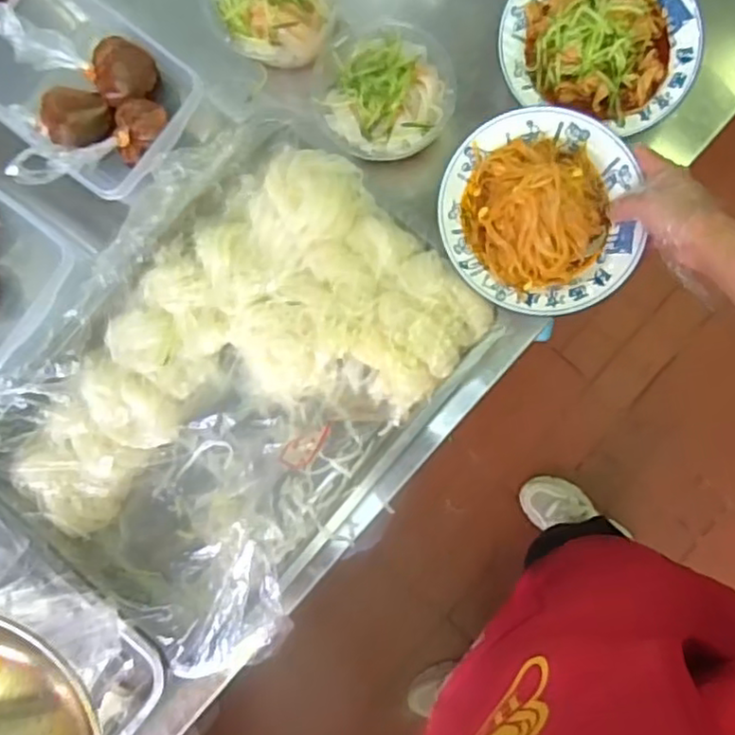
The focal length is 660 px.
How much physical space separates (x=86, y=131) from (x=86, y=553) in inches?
16.82

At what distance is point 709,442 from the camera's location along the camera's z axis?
1288mm

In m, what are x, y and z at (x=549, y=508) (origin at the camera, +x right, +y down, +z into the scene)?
(0.379, 0.287, 1.320)

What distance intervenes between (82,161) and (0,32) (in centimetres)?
14.6

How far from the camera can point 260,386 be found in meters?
0.69

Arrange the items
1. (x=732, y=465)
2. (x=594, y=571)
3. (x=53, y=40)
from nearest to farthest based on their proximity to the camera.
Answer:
(x=594, y=571)
(x=53, y=40)
(x=732, y=465)

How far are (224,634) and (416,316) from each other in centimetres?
34.7

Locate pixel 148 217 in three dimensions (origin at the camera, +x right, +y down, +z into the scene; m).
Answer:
(-0.201, -0.143, 0.664)

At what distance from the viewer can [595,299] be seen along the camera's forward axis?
607 mm

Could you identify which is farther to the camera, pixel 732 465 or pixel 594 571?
pixel 732 465

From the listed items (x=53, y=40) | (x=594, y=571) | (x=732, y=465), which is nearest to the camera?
(x=594, y=571)

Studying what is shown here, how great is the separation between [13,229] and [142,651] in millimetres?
458

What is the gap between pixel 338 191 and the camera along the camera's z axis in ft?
2.14

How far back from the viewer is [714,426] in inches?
50.23

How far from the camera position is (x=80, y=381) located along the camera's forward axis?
0.71 m

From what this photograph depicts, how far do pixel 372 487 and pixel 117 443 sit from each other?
255 mm

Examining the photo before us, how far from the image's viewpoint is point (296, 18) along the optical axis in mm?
690

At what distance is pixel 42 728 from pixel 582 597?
1.384 feet

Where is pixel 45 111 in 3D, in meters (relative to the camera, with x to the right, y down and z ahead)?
(-0.314, -0.257, 0.716)

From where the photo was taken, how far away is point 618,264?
60.7 centimetres

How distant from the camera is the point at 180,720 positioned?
0.71 meters

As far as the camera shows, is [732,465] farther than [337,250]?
Yes

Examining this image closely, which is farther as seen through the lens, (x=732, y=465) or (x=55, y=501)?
(x=732, y=465)
